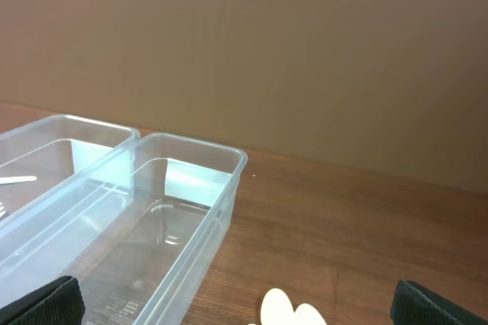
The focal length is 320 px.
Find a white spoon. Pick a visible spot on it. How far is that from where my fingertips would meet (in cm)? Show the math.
Where the fingertips would meet: at (236, 294), depth ≈ 9.5 cm
White spoon: at (276, 311), depth ≈ 30.5 cm
Ahead = object depth - fingertip depth = 30.5 - 9.5 = 21.0 cm
Right of the fingertips ≈ 3.7 cm
Down from the fingertips ≈ 9.3 cm
Straight-line distance = √(ahead² + right² + down²) = √(21.0² + 3.7² + 9.3²) = 23.3 cm
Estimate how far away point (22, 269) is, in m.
0.266
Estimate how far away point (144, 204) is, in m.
0.437
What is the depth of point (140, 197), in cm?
43.4
